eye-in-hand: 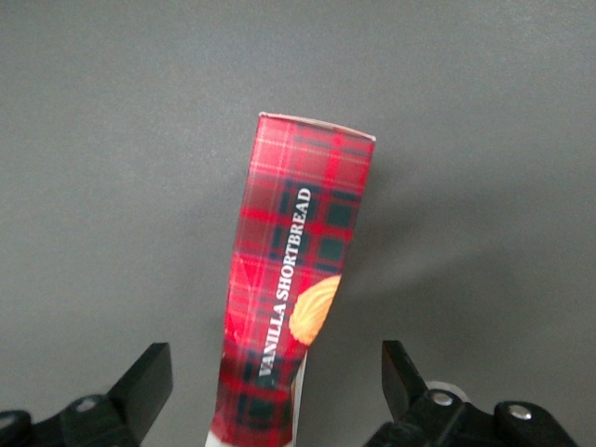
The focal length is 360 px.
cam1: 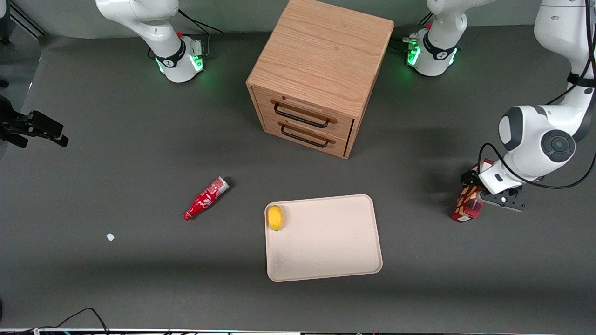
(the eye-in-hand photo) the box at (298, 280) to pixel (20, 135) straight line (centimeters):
21.4
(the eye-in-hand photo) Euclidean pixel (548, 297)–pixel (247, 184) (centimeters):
21.7
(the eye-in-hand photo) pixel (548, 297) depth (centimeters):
23.2
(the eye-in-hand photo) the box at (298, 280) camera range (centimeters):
12.5
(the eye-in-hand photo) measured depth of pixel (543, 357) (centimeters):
23.8
